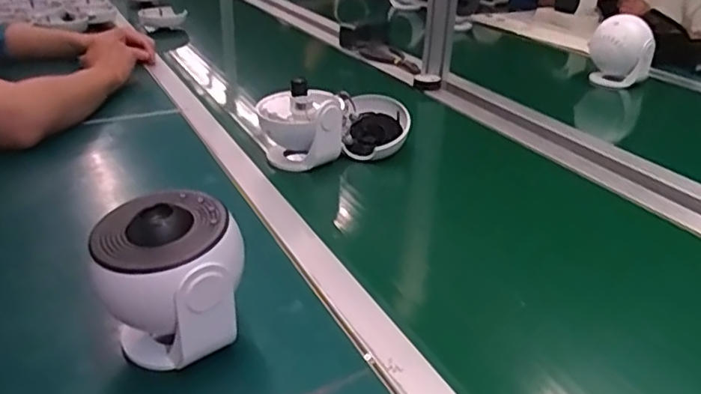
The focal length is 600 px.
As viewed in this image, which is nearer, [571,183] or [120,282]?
[120,282]

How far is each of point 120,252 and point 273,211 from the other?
45.0 centimetres

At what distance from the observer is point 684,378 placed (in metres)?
1.218

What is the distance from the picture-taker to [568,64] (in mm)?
1692

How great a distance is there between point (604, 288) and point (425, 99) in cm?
59.0

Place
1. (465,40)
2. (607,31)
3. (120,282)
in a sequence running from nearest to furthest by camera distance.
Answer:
(120,282), (607,31), (465,40)

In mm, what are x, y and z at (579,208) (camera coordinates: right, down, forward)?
(489, 25, 1280)

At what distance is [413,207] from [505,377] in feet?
1.523

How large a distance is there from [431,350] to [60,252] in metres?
1.052

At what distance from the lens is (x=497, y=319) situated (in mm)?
1422

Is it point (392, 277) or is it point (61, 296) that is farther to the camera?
point (392, 277)

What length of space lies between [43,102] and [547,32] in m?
1.330

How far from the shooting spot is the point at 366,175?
51.58 inches

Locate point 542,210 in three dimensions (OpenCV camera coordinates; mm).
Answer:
(417, 30, 1300)

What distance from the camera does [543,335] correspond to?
1.387 meters

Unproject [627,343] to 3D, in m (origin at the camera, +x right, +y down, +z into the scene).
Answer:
(0.600, 0.317, 1.295)

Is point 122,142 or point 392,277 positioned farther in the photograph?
point 392,277

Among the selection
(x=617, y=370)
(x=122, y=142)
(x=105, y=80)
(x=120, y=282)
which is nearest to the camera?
(x=120, y=282)

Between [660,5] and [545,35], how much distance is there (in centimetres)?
33.8

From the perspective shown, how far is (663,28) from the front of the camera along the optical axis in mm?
1436

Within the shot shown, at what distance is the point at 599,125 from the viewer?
1.217m

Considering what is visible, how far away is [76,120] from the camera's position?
0.918 meters

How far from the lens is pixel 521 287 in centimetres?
139.0
